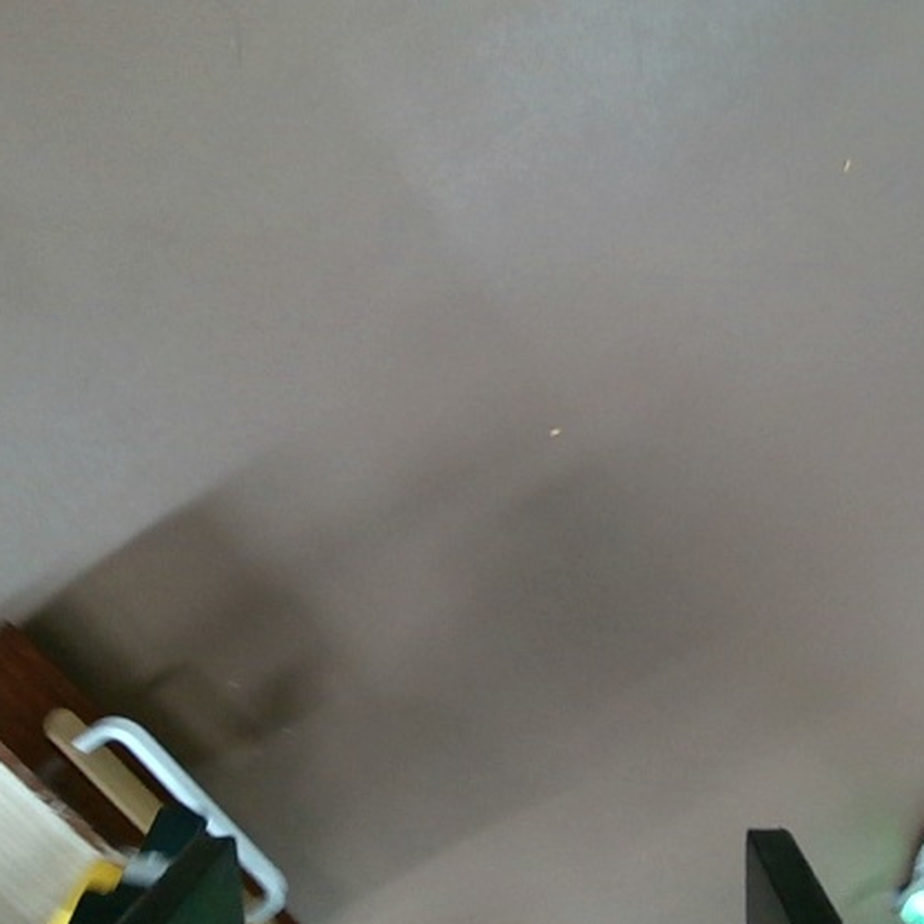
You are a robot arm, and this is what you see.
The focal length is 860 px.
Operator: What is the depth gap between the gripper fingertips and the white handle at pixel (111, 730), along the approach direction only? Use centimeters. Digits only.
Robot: 33.6
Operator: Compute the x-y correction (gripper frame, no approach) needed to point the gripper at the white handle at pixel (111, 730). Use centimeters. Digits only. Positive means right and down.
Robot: (-24.8, 9.5)
